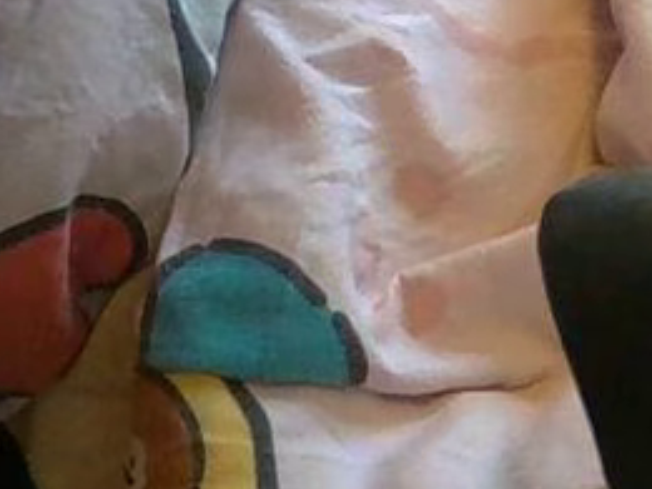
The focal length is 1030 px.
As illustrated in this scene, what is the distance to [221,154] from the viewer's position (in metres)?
0.24

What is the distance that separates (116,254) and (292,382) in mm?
55

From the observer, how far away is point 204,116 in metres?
0.24

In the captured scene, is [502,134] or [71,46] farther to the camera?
[502,134]

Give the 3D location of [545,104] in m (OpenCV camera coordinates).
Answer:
(0.057, -0.038, 0.283)

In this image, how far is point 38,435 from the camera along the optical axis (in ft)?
0.93

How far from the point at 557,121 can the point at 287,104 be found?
77 millimetres

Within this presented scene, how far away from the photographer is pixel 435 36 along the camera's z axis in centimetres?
28.1

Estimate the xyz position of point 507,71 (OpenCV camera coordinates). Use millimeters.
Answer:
(49, -48, 287)

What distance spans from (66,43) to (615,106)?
0.14 m

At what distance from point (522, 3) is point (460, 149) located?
7.2 centimetres

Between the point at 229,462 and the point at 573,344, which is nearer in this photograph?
the point at 573,344

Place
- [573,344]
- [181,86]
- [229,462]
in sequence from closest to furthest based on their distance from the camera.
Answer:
[573,344], [229,462], [181,86]

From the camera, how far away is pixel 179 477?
206 millimetres

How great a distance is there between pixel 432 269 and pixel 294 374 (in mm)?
45

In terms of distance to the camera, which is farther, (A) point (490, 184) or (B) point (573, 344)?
(A) point (490, 184)

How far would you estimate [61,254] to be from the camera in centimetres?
22.3

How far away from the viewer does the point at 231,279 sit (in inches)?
8.74

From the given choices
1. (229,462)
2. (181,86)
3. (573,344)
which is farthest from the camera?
(181,86)

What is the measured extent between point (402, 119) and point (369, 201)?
0.03 m

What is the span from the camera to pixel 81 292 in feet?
0.79

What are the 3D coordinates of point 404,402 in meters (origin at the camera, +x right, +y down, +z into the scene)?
(0.015, 0.033, 0.225)

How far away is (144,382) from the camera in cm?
21.8
